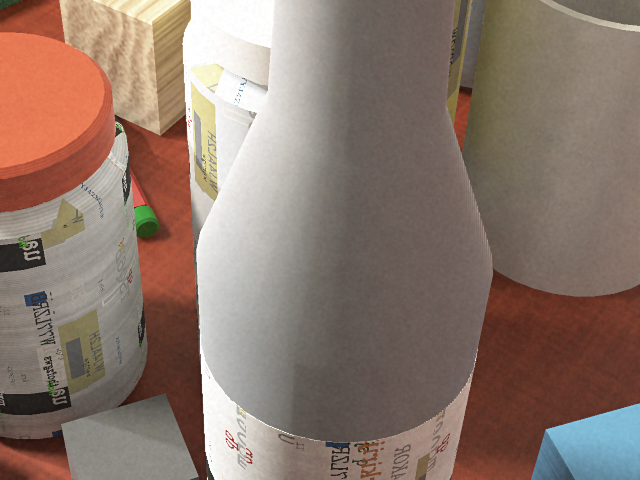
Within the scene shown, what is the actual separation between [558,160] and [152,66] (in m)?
0.16

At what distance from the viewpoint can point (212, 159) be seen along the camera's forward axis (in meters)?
0.30

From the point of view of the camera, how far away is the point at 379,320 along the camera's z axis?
213 mm

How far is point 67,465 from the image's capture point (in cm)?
36.2

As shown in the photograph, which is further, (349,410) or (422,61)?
(349,410)

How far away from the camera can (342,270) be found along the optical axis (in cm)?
20.8

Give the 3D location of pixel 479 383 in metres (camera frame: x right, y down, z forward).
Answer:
(0.053, 0.048, 0.391)

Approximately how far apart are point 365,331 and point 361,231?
20 mm

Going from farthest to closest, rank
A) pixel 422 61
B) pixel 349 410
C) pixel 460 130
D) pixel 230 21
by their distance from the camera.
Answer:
pixel 460 130
pixel 230 21
pixel 349 410
pixel 422 61

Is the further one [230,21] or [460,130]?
[460,130]

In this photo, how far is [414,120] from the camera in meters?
0.20

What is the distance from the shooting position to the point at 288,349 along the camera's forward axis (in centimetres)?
21.7

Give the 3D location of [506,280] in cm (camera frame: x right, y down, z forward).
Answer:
(6.8, 1.5, 42.6)

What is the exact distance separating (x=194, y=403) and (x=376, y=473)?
14.8 centimetres

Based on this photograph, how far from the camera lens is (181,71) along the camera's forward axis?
18.43 inches

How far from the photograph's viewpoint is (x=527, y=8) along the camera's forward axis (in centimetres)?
35.7

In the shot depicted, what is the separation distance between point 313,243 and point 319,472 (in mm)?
58

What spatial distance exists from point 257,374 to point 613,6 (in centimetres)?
26.0

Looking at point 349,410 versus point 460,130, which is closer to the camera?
point 349,410

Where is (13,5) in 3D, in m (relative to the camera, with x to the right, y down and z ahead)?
(-0.140, -0.107, 0.537)

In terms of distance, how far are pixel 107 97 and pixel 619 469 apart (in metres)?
0.17

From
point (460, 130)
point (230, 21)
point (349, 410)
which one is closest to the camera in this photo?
point (349, 410)

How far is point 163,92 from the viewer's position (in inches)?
18.23
